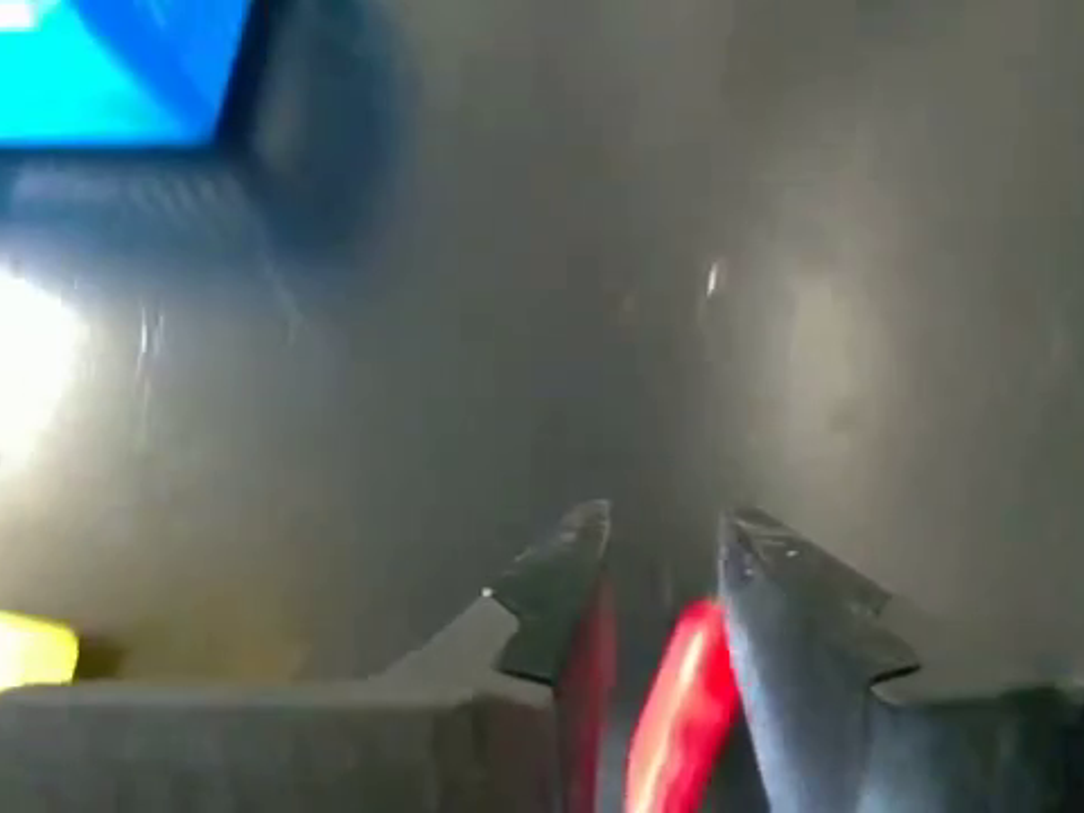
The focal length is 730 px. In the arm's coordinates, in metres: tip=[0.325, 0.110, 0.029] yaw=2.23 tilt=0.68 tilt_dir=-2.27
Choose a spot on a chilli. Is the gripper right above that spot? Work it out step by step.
Chilli: pixel (669, 676)
Spot straight below the gripper: (692, 566)
Gap right in the picture ≈ -0.005 m
Gap up in the picture ≈ -0.021 m
Picture right, in the arm's axes = (cos(yaw), sin(yaw)) = (cos(2.23), sin(2.23)) = (-0.612, 0.790)
Picture up, in the arm's axes = (-sin(yaw), cos(yaw)) = (-0.790, -0.612)
Move = gap right * picture right + gap up * picture up = -0.005 * (-0.612, 0.790) + (-0.021) * (-0.790, -0.612) = (0.020, 0.009) m
New position = tip + move = (0.325, 0.110) + (0.020, 0.009) = (0.345, 0.119) m
Distance to move = sqrt(0.020^2 + 0.009^2) = 0.022 m
Lined up (within 0.02 m)? 0.022 >= 0.02, so no
